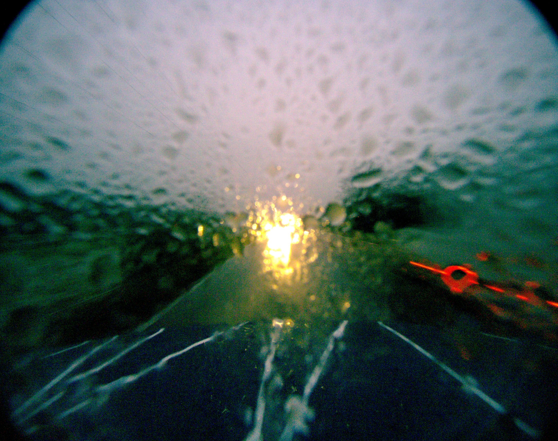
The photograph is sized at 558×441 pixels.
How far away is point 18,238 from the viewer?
2240 inches

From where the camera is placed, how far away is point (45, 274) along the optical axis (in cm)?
1972

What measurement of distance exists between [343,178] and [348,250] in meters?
30.2

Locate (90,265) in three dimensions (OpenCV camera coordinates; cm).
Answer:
(-2269, 514, 2345)

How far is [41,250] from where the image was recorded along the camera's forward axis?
3620 cm

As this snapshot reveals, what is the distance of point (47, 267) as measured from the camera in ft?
74.0

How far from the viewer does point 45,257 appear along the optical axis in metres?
28.7

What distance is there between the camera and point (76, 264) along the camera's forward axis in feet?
78.4

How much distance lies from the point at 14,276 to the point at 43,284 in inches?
260

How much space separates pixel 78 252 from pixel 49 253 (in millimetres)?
4506

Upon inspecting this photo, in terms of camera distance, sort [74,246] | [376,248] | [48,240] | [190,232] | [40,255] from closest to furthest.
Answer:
[376,248] → [190,232] → [40,255] → [74,246] → [48,240]

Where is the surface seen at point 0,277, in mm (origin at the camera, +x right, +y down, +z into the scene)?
(-26515, 5227, 18607)

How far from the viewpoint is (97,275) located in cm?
1902

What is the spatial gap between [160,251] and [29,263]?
94.1ft

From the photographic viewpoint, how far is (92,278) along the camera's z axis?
59.8 feet

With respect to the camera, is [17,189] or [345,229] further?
[17,189]

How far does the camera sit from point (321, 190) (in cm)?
275

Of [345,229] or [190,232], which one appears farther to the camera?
[345,229]

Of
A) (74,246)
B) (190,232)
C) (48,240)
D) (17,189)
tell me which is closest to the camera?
(190,232)

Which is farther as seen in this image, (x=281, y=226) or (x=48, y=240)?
(x=48, y=240)

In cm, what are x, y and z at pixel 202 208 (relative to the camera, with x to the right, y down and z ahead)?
(-299, -56, 750)

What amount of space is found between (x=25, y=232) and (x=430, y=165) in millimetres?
125070

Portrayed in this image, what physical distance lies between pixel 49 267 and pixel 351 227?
40259 millimetres
